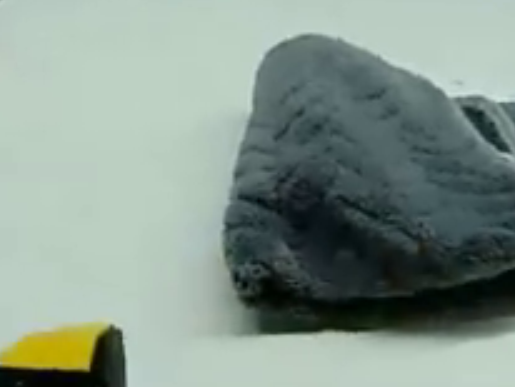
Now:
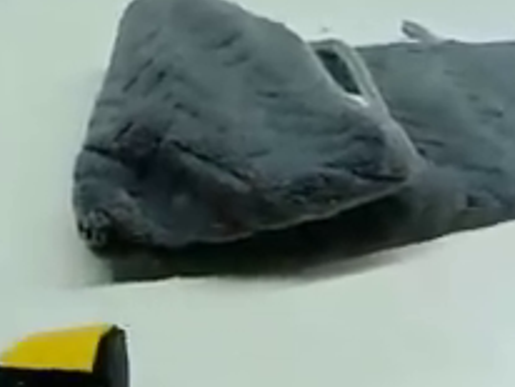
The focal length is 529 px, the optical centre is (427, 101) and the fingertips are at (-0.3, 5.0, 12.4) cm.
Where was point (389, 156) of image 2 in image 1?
out of view
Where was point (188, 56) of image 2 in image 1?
[344, 108]
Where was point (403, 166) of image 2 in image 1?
out of view
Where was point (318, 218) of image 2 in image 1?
[482, 277]
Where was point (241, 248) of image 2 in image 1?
[400, 304]
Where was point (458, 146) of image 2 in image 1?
out of view
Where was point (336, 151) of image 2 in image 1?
[504, 211]
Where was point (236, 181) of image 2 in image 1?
[406, 239]
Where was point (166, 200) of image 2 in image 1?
[328, 255]
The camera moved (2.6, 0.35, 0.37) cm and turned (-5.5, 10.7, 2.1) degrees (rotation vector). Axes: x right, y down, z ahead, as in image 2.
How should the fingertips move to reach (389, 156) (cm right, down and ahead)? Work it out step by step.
In image 1: out of view, so can't triangulate
Depth ≈ 18.6 cm
Right of the camera = (x − centre x) × depth / focal length = (389 − 427) × 18.6 / 529 = -1.3 cm
Down from the camera = (y − centre y) × depth / focal length = (156 − 101) × 18.6 / 529 = 1.9 cm
Offset = (right, down, depth) − fingertips = (-1.3, 1.9, 18.6) − (-0.3, 5.0, 12.4) = (-1.0, -3.1, 6.2) cm
Would the fingertips close on that exact spot? no
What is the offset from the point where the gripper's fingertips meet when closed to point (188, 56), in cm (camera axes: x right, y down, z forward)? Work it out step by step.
In image 1: (344, 108)
Lens distortion: too large to triangulate
Depth ≈ 22.0 cm
Right of the camera ≈ -10.7 cm
Down from the camera ≈ -2.0 cm
Offset = (right, down, depth) − fingertips = (-10.7, -2.0, 22.0) − (-0.3, 5.0, 12.4) = (-10.4, -7.0, 9.6) cm
Would the fingertips close on that exact spot? no
